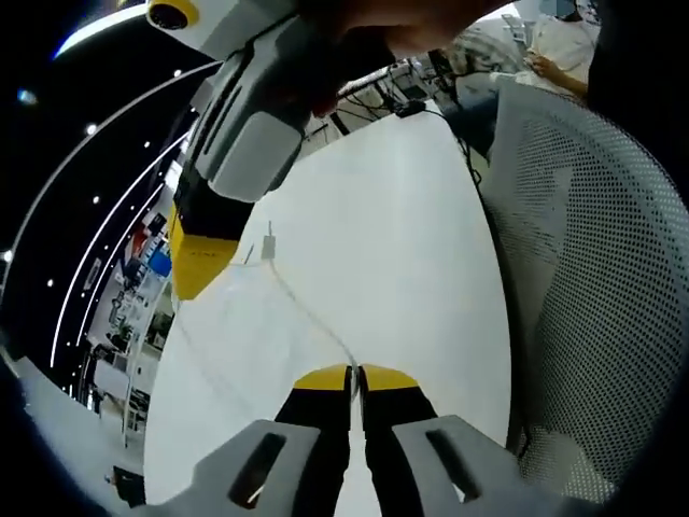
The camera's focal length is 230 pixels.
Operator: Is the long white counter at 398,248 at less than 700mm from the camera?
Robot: Yes.
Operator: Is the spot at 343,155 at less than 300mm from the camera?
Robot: No.
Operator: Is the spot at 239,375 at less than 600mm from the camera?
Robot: Yes.
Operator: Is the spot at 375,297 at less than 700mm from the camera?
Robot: Yes.
